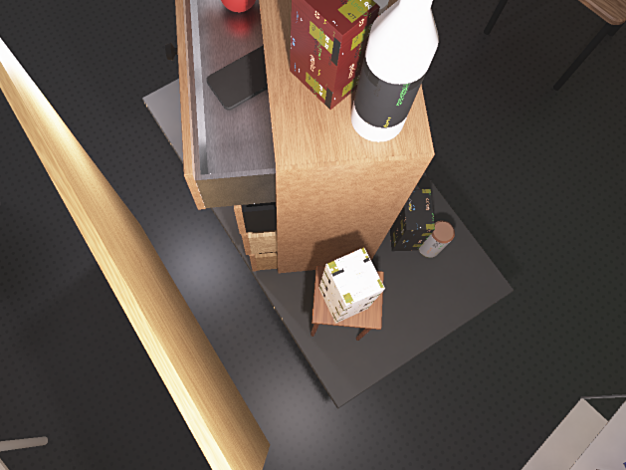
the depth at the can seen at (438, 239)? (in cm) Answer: 130
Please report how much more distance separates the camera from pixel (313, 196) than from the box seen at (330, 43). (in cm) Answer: 22
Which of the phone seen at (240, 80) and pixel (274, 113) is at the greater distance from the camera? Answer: phone seen at (240, 80)
